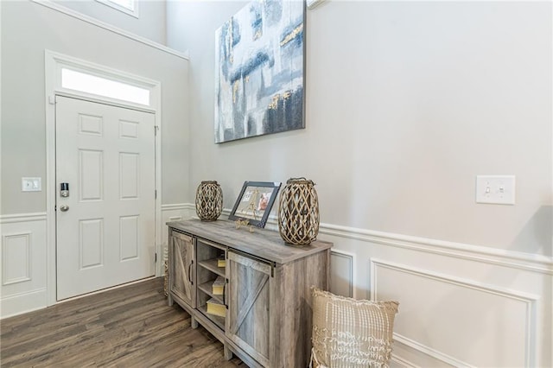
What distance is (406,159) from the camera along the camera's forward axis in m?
1.35

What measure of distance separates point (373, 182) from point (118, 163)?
2739 mm

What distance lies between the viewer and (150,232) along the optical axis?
3.03 meters

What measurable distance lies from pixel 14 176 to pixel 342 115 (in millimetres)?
2901

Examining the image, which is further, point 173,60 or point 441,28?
point 173,60

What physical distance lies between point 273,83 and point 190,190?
197 cm

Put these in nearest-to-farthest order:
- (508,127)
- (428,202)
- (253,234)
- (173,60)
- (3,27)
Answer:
(508,127) < (428,202) < (253,234) < (3,27) < (173,60)

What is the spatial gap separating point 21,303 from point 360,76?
3.44m

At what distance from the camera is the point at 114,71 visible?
8.93ft

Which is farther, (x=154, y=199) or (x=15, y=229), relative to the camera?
(x=154, y=199)

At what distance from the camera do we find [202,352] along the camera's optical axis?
171cm

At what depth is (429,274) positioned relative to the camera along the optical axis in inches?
50.0

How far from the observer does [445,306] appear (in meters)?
1.23

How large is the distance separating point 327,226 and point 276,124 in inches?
36.6

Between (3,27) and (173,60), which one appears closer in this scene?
(3,27)

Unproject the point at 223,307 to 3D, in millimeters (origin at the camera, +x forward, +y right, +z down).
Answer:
(1818, -400, 927)

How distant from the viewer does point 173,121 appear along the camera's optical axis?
320cm

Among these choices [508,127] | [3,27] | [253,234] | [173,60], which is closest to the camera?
[508,127]

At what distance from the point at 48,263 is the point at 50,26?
232 centimetres

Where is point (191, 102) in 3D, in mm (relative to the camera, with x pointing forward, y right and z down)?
(3289, -1159, -1112)

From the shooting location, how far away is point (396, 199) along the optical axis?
4.58ft

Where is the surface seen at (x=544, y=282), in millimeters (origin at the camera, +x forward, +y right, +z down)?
(994, 1104, 407)

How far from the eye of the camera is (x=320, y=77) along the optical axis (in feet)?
5.70
